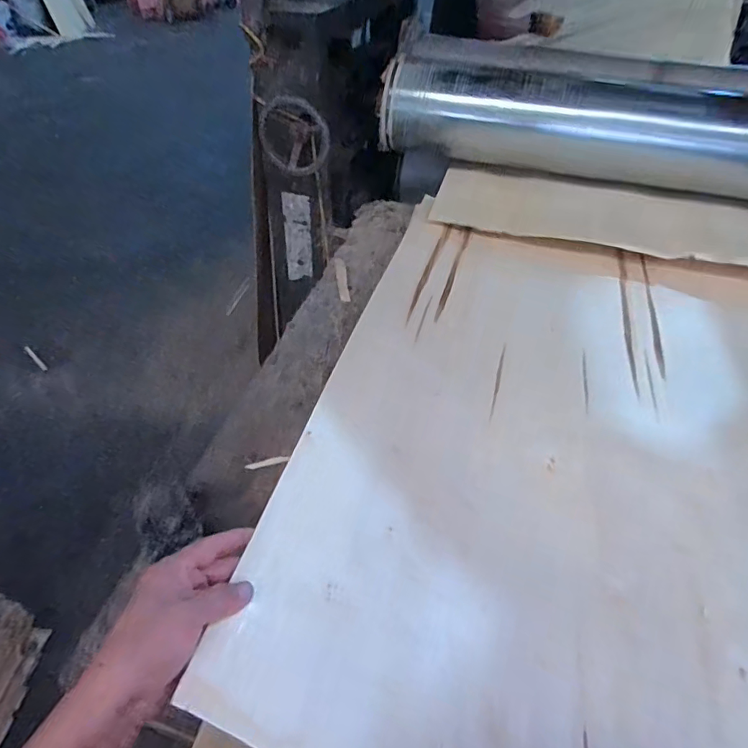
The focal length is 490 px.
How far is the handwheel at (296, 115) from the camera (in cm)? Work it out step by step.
Opposite edges: (292, 94), (293, 176)
Actual size ≈ 18.1 cm
Apparent size = √((293 − 292)² + (176 − 94)²) = 82 px
Distance = focal length × actual size ÷ apparent size = 490 × 18.1 ÷ 82 = 108.2 cm
